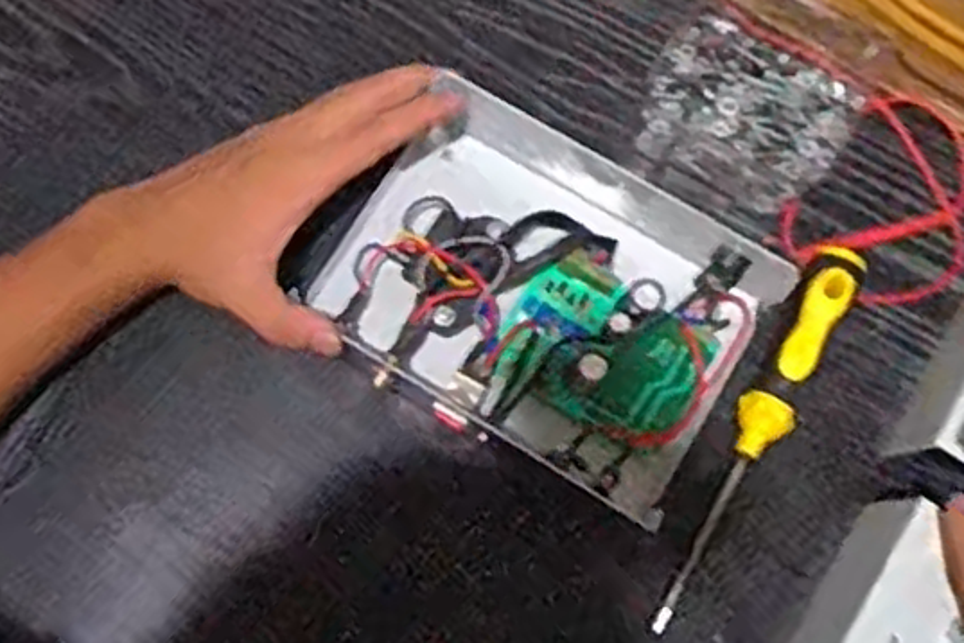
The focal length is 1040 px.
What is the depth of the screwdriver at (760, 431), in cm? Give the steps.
Opposite edges: (848, 250), (655, 634)
Real size parallel to the image plane ≈ 21.4 cm
Apparent size = sqrt((848 - 655)^2 + (634 - 250)^2) = 430 px
Depth = focal length * real size / apparent size = 1040 * 21.4 / 430 = 51.8 cm
